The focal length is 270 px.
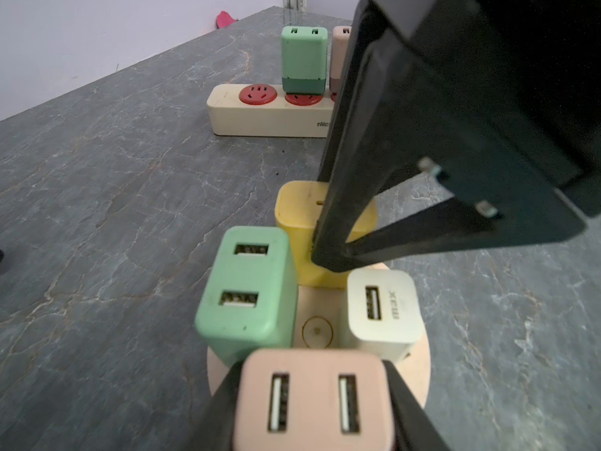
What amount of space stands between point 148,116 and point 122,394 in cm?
26.3

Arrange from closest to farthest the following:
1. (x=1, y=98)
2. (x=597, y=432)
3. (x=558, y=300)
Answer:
(x=597, y=432)
(x=558, y=300)
(x=1, y=98)

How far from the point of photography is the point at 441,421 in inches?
4.92

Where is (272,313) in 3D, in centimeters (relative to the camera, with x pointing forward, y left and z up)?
(7.1, 0.7, -2.2)

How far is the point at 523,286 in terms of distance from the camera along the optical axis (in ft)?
0.543

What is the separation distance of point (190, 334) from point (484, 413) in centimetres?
15.6

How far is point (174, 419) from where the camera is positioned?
0.423ft

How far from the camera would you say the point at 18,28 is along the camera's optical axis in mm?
306

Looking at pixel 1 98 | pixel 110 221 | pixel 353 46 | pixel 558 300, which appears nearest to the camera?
pixel 353 46

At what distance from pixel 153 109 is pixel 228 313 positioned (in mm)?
315

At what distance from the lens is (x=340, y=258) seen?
3.73 inches

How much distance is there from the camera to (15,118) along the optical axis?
0.302 meters

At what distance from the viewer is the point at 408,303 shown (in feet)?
0.263

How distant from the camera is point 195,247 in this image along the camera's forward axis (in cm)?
18.9

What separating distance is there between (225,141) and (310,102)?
0.297ft

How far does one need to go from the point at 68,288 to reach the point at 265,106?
199 mm

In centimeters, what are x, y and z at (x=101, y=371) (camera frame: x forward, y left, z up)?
(14.3, 10.5, -7.2)

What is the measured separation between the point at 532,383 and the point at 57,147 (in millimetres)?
408

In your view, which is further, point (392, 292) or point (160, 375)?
point (160, 375)

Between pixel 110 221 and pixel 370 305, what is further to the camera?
pixel 110 221

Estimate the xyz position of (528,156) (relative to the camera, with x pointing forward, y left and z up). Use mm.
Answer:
(51, -45, 13)

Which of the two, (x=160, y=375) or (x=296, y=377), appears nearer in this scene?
(x=296, y=377)

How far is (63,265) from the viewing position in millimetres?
183
